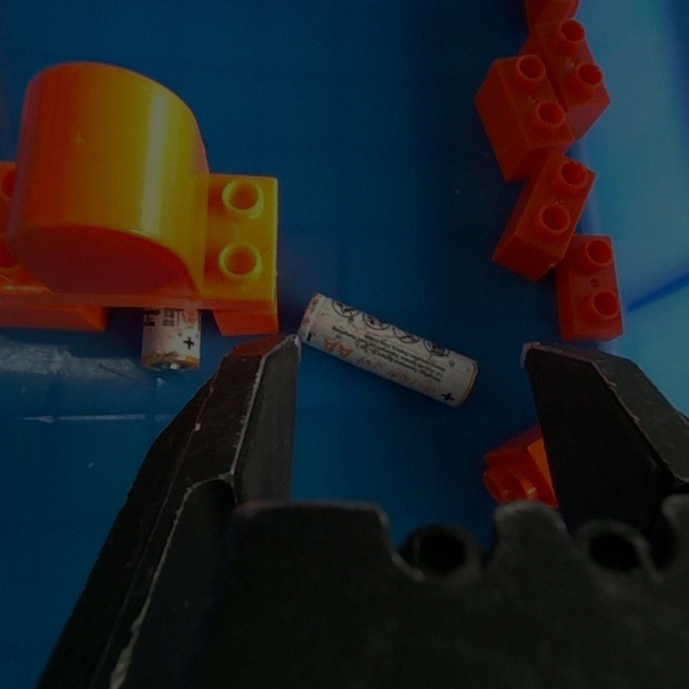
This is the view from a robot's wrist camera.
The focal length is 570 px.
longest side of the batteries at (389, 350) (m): 0.05
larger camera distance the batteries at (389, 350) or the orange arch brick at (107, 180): batteries
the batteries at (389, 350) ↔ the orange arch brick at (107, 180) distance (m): 0.08
